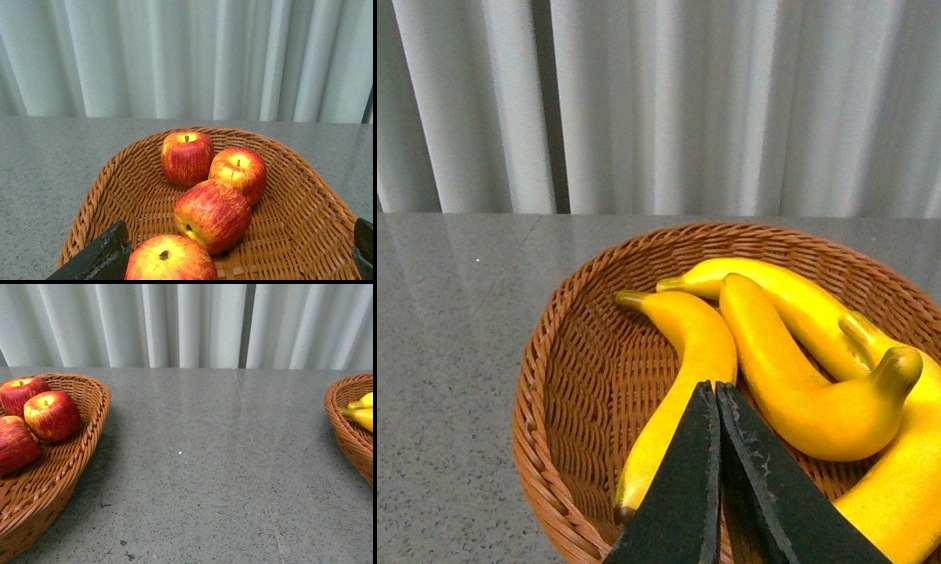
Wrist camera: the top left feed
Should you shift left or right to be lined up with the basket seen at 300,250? Right.
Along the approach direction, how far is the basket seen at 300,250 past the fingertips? Approx. 11.1 centimeters.
